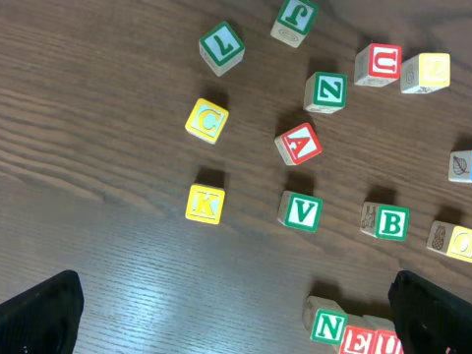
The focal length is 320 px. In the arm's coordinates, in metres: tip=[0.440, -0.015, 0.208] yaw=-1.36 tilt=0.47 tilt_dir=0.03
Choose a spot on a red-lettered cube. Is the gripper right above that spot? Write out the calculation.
Red-lettered cube: pixel (379, 59)
Going straight down, the gripper lands at: (213, 217)
Offset right in the picture: about 0.147 m
Offset up in the picture: about 0.142 m
Picture right, in the arm's axes = (cos(yaw), sin(yaw)) = (cos(-1.36), sin(-1.36)) = (0.209, -0.978)
Picture up, in the arm's axes = (-sin(yaw), cos(yaw)) = (0.978, 0.209)
Move = offset right * picture right + offset up * picture up = 0.147 * (0.209, -0.978) + 0.142 * (0.978, 0.209) = (0.170, -0.114) m
New position = tip + move = (0.440, -0.015) + (0.170, -0.114) = (0.610, -0.129) m
Distance to move = sqrt(0.170^2 + (-0.114)^2) = 0.205 m
Lined up (within 0.02 m)? 0.205 >= 0.02, so no
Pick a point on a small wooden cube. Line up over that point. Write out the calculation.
Small wooden cube: pixel (221, 45)
Going straight down, the gripper lands at: (213, 217)
Offset right in the picture: about 0.005 m
Offset up in the picture: about 0.148 m
Picture right, in the arm's axes = (cos(yaw), sin(yaw)) = (cos(-1.36), sin(-1.36)) = (0.209, -0.978)
Picture up, in the arm's axes = (-sin(yaw), cos(yaw)) = (0.978, 0.209)
Move = offset right * picture right + offset up * picture up = 0.005 * (0.209, -0.978) + 0.148 * (0.978, 0.209) = (0.146, 0.026) m
New position = tip + move = (0.440, -0.015) + (0.146, 0.026) = (0.586, 0.011) m
Distance to move = sqrt(0.146^2 + 0.026^2) = 0.148 m
Already lined up (within 0.02 m)? 0.148 >= 0.02, so no
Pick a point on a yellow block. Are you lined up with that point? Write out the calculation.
Yellow block: pixel (207, 117)
Going straight down, the gripper lands at: (213, 217)
Offset right in the picture: about -0.006 m
Offset up in the picture: about 0.086 m
Picture right, in the arm's axes = (cos(yaw), sin(yaw)) = (cos(-1.36), sin(-1.36)) = (0.209, -0.978)
Picture up, in the arm's axes = (-sin(yaw), cos(yaw)) = (0.978, 0.209)
Move = offset right * picture right + offset up * picture up = -0.006 * (0.209, -0.978) + 0.086 * (0.978, 0.209) = (0.083, 0.024) m
New position = tip + move = (0.440, -0.015) + (0.083, 0.024) = (0.523, 0.009) m
Distance to move = sqrt(0.083^2 + 0.024^2) = 0.086 m
Lined up (within 0.02 m)? 0.086 >= 0.02, so no
